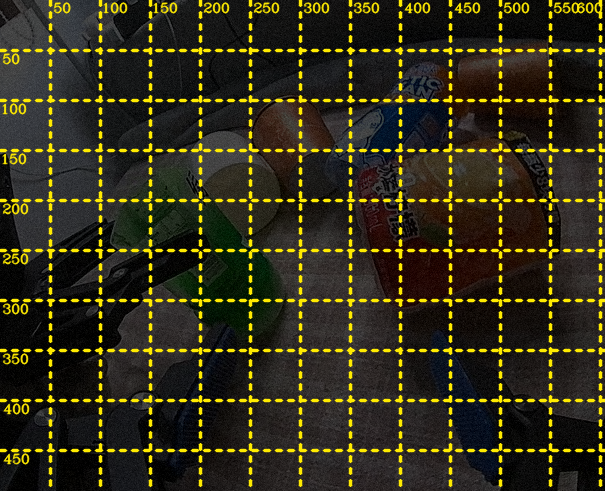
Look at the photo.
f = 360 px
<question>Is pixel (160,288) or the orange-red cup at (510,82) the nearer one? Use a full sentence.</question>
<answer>Measured from the camera, the closer of pixel (160,288) and the orange-red cup at (510,82) is the orange-red cup at (510,82).</answer>
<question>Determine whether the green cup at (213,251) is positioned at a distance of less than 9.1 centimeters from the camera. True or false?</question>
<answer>false</answer>
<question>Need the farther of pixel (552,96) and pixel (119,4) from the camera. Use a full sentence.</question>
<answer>Between pixel (552,96) and pixel (119,4), the one lying at greater depth is pixel (119,4).</answer>
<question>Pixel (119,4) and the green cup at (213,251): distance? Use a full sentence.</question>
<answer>Taking depth into account, pixel (119,4) and the green cup at (213,251) are 51.4 centimeters apart.</answer>
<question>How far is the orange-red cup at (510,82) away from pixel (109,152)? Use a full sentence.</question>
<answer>The 3D distance between the orange-red cup at (510,82) and pixel (109,152) comes to 66.5 centimeters.</answer>
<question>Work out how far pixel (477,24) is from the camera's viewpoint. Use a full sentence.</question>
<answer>Measured from the camera, pixel (477,24) is 27.8 centimeters away.</answer>
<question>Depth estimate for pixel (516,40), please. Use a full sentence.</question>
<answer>The camera is separated from pixel (516,40) by 23.9 centimeters.</answer>
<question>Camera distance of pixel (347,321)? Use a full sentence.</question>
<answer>Pixel (347,321) lies at roughly 22.0 centimeters from the camera.</answer>
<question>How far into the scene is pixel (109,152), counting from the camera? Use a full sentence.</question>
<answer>Along the camera's viewing axis, pixel (109,152) is 60.8 centimeters out.</answer>
